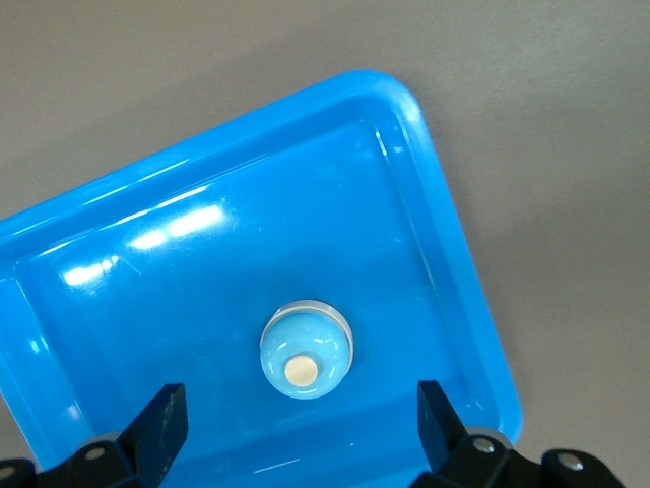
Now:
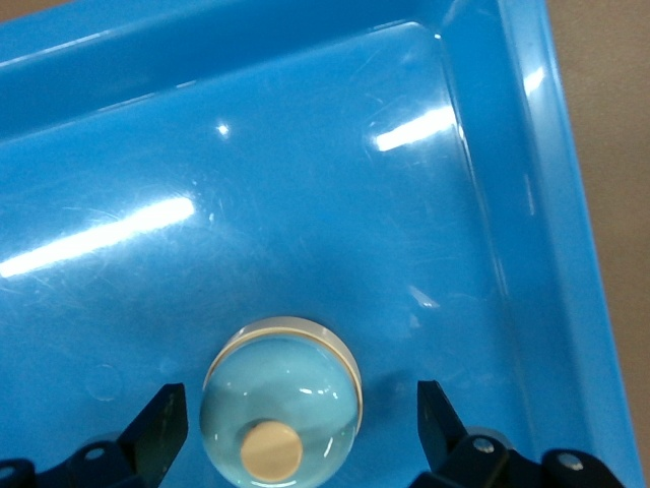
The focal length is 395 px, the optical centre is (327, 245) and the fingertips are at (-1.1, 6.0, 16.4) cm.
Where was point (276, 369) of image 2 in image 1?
[300, 329]
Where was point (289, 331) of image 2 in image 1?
[307, 308]
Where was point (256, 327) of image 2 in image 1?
[287, 307]
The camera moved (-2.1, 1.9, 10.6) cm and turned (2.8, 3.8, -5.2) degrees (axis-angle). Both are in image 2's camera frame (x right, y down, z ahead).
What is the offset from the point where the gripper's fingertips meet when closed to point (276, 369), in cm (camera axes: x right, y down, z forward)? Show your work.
Same point in image 1: (300, 329)
Lens distortion: small
Corrected for the turn = (300, 329) rotated by (-2.8, -3.8, 5.2) degrees = (265, 346)
Disparity in y = 346 - 369 = -23 px
Pixels from centre = 346 - 245 = 101 px
Depth = (focal length × move down - pixels from centre × move ahead) / disparity = (395 × 1.9 - 101 × 10.6) / (-23) = (750.5 - 1070.6) / (-23) = -320.1 / (-23) = 13.9 cm
Right of the camera = (x - centre x) × depth / focal length = (276 - 327) × 13.9 / 395 = -1.8 cm
Down from the camera = (y - centre y) × depth / focal length = (369 - 245) × 13.9 / 395 = 4.4 cm
Offset = (right, down, depth) - fingertips = (-1.8, 4.4, 13.9) - (-1.1, 6.0, 16.4) = (-0.7, -1.6, -2.5) cm
Would closing now pinch that exact spot? no
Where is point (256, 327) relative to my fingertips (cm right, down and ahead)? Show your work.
Same point in image 1: (287, 307)
Lens distortion: small
Corrected for the turn = (287, 307) rotated by (-2.8, -3.8, 5.2) degrees = (253, 322)
Disparity in y = 322 - 327 = -5 px, too small to triangulate
Depth by eye ≈ 15.5 cm
Right of the camera = (x - centre x) × depth / focal length = (256 - 327) × 15.5 / 395 = -2.8 cm
Down from the camera = (y - centre y) × depth / focal length = (327 - 245) × 15.5 / 395 = 3.2 cm
Offset = (right, down, depth) - fingertips = (-2.8, 3.2, 15.5) - (-1.1, 6.0, 16.4) = (-1.7, -2.8, -0.9) cm
Would closing now pinch that exact spot? no
